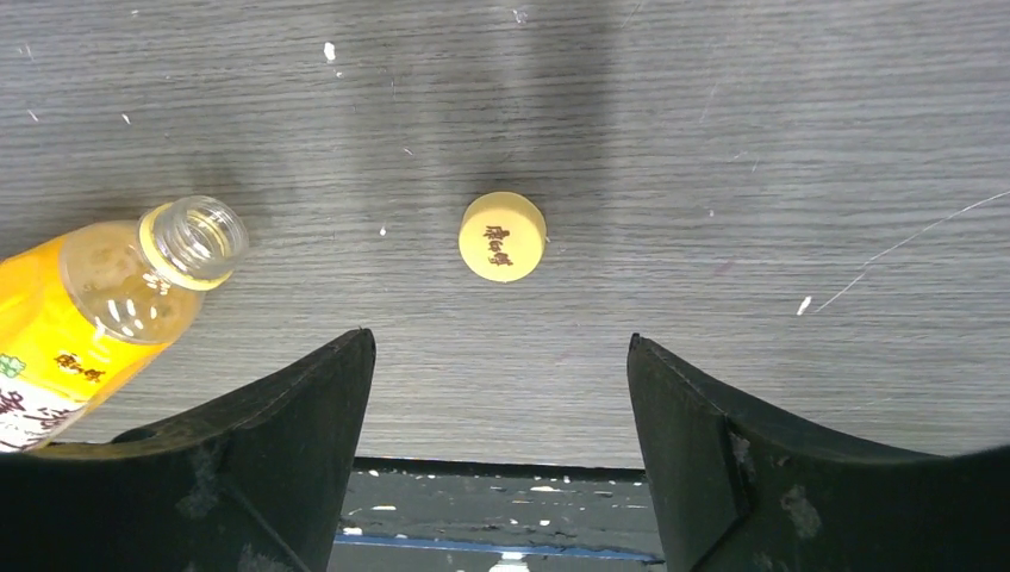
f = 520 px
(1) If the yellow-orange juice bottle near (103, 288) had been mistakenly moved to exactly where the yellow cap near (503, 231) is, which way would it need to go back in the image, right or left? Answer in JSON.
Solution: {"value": "left"}
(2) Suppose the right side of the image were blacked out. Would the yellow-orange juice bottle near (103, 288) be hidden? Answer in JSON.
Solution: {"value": "no"}
